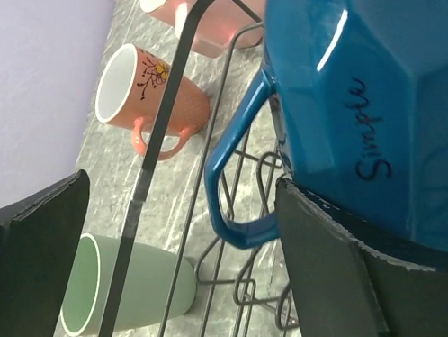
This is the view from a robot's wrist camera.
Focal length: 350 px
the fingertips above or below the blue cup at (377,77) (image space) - Below
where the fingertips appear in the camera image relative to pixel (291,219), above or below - Above
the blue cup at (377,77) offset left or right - Right by 5.8 cm
